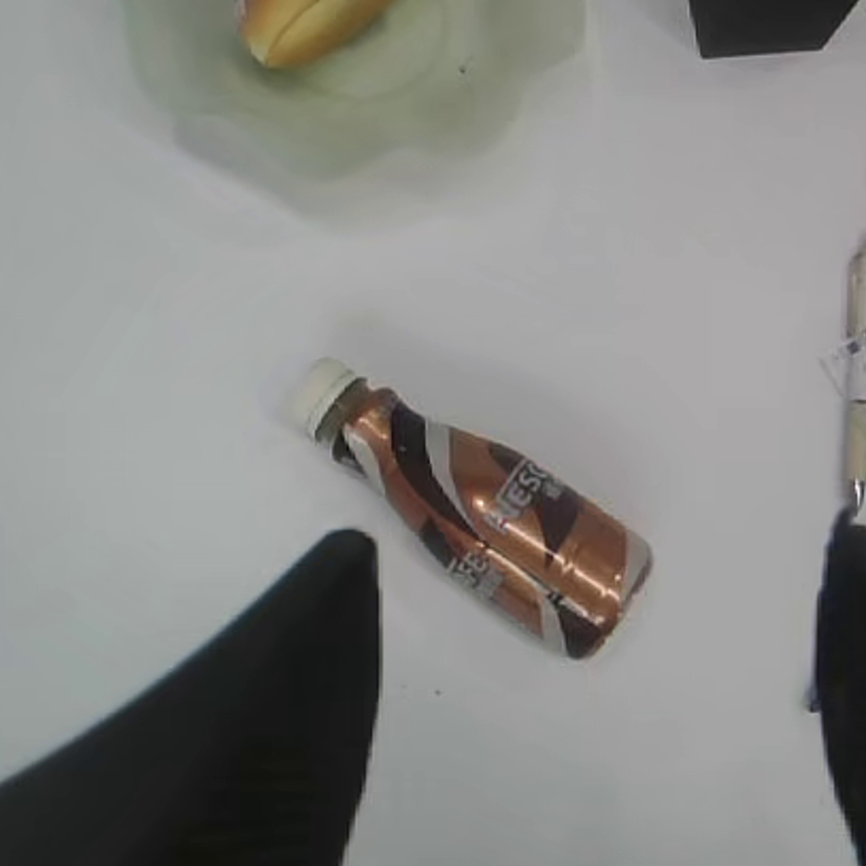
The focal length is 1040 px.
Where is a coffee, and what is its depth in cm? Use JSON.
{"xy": [488, 522], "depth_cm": 41.7}
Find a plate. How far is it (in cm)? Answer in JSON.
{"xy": [177, 64], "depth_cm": 46.7}
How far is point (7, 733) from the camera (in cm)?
41.8
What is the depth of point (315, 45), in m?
0.48
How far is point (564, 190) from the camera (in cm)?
52.2
